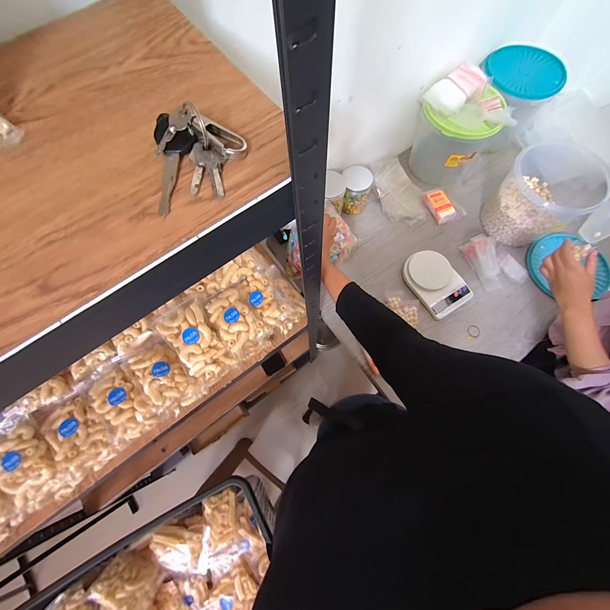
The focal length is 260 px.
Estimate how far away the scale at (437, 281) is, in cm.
72.8
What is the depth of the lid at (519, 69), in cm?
73.5
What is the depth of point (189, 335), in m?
0.478
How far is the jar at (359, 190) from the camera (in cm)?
78.2
